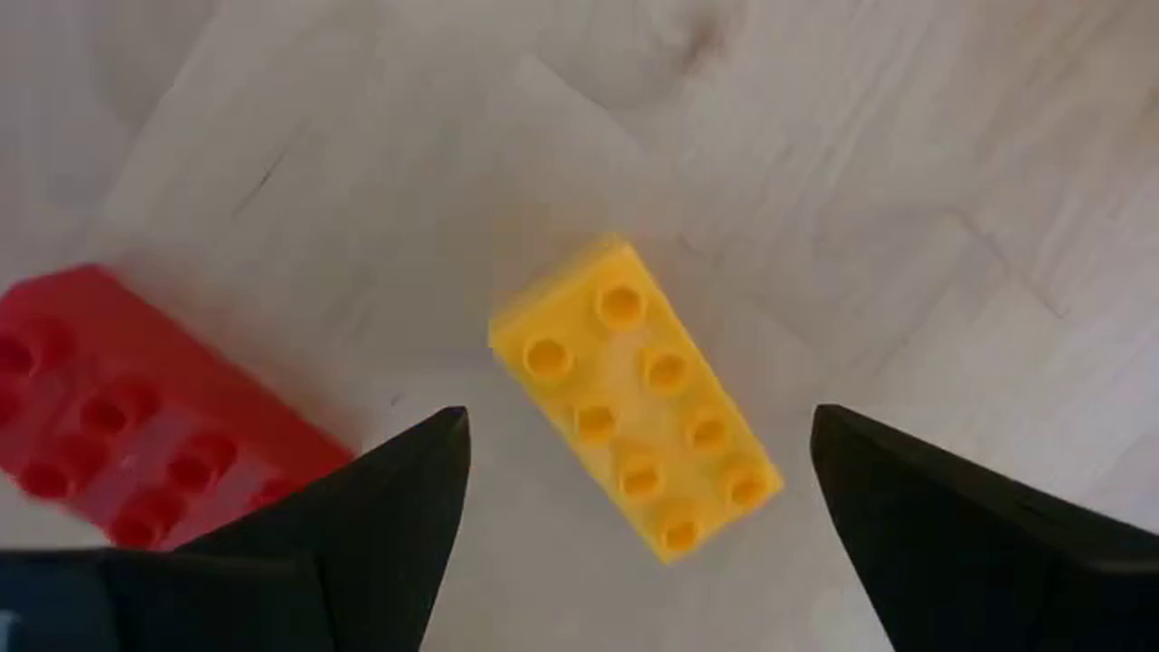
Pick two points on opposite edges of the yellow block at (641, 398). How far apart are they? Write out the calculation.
Actual size ≈ 3.0 cm
Edges: (569, 447), (703, 357)
Size in the image = sqrt((703 - 569)^2 + (447 - 357)^2) = 161 px
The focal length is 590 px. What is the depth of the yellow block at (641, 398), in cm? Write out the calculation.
Depth = focal length * actual size / size in the image = 590 * 3.0 / 161 = 11.0 cm
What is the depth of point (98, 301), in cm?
10.0
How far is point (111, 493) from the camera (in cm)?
9.7
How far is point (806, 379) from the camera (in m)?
0.134
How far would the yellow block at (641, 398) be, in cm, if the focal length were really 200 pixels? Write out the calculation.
Depth = focal length * actual size / size in the image = 200 * 3.0 / 161 = 3.7 cm
